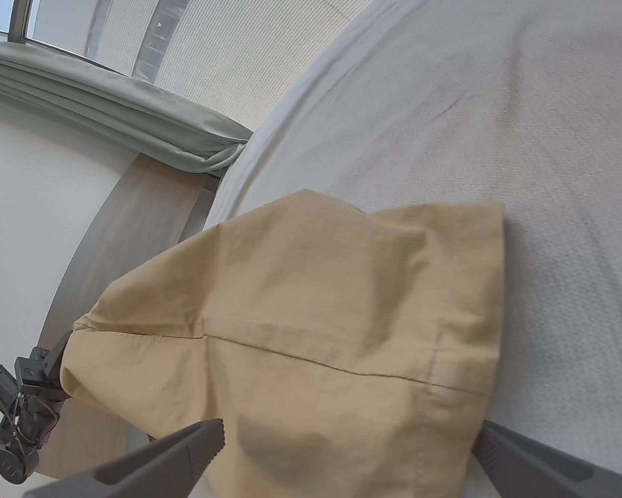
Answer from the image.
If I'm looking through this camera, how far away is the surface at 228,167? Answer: 131.2 centimeters
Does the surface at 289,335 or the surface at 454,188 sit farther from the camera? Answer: the surface at 454,188
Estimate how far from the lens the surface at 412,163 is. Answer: 16.3 centimeters
